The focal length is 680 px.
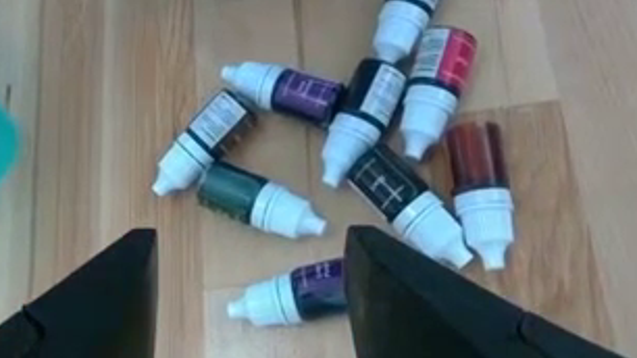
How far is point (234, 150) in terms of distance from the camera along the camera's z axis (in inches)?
10.52

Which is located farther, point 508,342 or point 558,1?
point 558,1

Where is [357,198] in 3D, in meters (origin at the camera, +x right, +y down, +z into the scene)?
(0.013, 0.007, 0.255)

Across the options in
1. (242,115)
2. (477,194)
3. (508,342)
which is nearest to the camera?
(508,342)

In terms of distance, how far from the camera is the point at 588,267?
0.237 metres

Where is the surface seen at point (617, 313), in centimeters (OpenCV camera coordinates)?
(9.1, 4.1, 23.2)

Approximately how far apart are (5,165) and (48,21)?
0.073 metres

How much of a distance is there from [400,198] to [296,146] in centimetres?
4.9

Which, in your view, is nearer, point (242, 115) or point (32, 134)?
point (242, 115)

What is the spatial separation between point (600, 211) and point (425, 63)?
0.074 m

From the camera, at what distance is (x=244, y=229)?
0.259m

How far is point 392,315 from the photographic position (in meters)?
0.089

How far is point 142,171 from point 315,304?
3.68 inches

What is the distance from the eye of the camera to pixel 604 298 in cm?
23.4

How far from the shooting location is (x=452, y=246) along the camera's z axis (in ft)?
0.760

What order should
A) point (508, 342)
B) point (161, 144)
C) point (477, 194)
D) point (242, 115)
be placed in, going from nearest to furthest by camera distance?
1. point (508, 342)
2. point (477, 194)
3. point (242, 115)
4. point (161, 144)

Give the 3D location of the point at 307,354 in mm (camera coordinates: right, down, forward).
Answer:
(-5, 62, 243)

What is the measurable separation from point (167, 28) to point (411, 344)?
23.6 centimetres

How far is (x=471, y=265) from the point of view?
242 millimetres

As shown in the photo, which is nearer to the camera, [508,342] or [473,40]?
[508,342]

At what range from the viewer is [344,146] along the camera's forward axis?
244 mm

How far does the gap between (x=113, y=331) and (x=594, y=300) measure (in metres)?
0.197

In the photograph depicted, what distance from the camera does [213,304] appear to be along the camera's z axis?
253 mm
